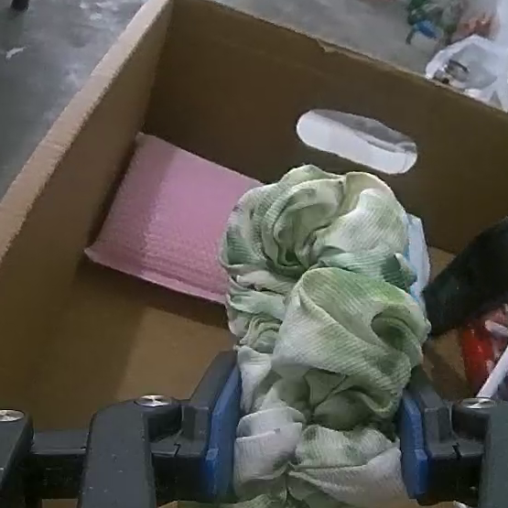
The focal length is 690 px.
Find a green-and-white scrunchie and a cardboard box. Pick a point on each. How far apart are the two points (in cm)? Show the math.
Green-and-white scrunchie: pixel (321, 330), depth ≈ 12.0 cm
Cardboard box: pixel (24, 232), depth ≈ 19.8 cm
Offset in the image plane ≈ 9.2 cm
Depth offset = 19.8 − 12.0 = 7.8 cm
Distance = √(offset in the image plane² + depth offset²) = √(9.2² + 7.8²) = 12.1 cm
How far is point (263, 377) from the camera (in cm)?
12.3
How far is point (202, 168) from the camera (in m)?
0.39
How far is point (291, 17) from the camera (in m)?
1.85
